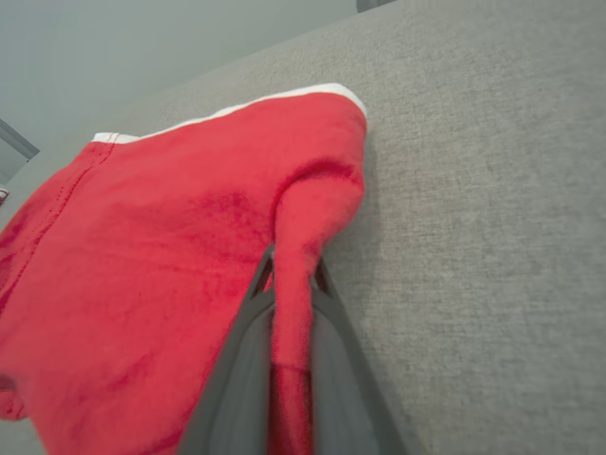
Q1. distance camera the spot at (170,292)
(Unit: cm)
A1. Estimated at 11 centimetres.

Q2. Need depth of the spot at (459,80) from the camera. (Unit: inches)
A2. The depth is 6 inches.

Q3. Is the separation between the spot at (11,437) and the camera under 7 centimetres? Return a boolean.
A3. False

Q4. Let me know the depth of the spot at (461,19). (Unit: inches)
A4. Close to 8 inches.

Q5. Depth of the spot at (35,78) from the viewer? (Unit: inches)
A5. The spot at (35,78) sits about 26 inches away.

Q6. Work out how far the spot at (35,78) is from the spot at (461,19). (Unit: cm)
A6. They're about 90 centimetres apart.

